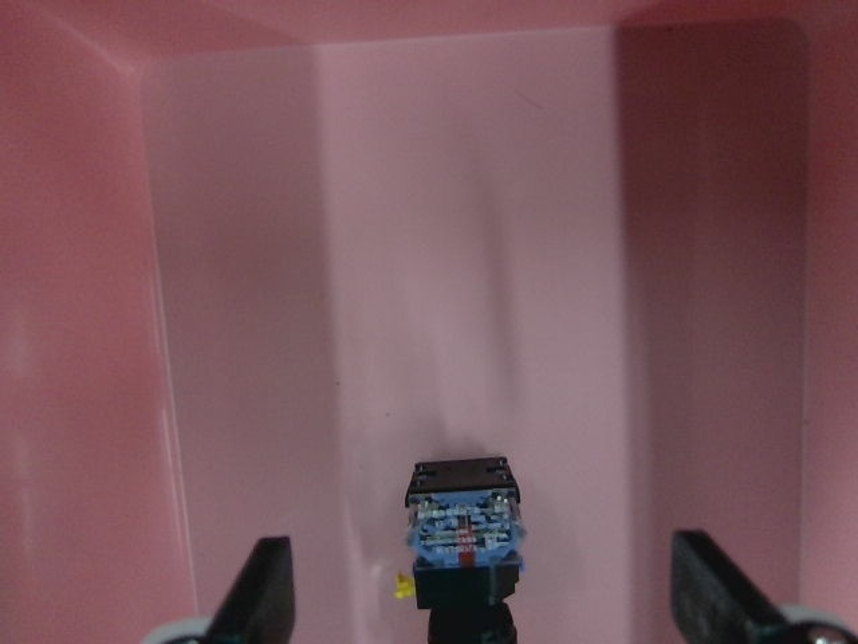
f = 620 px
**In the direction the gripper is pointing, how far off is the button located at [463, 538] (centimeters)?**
Still 2.6 cm.

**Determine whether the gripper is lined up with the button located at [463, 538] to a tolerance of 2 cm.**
yes

